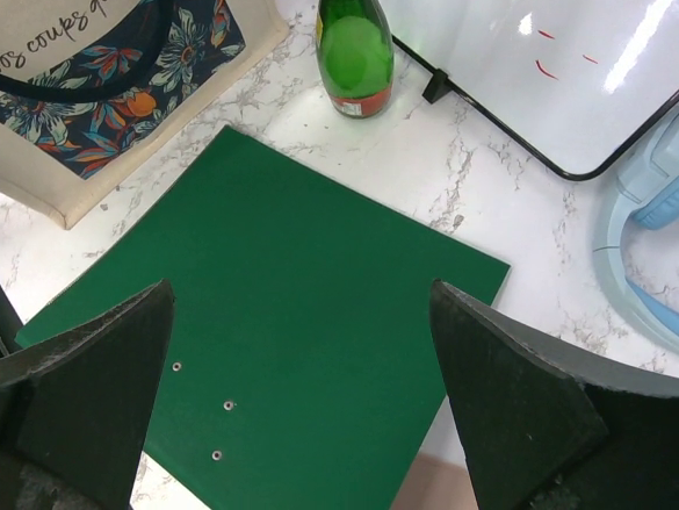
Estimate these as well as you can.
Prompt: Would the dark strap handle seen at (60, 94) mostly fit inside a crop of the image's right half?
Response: no

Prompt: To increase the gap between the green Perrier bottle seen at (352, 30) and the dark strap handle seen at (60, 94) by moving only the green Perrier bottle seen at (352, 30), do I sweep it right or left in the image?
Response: right

